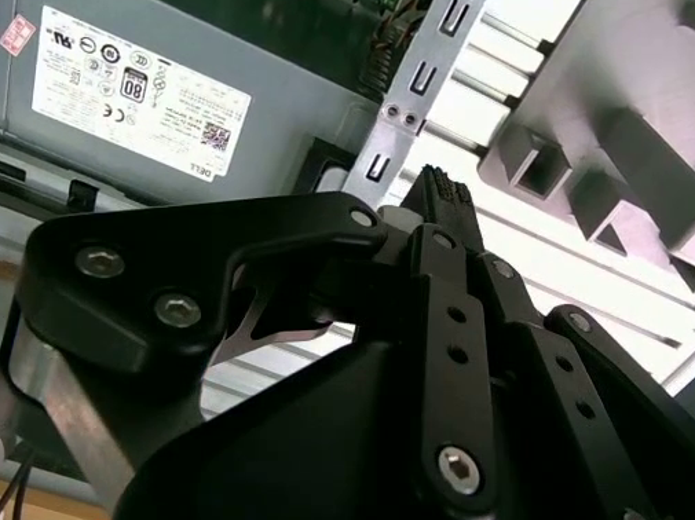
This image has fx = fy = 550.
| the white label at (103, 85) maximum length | 7.8 centimeters |
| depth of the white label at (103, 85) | 20.5 centimeters |
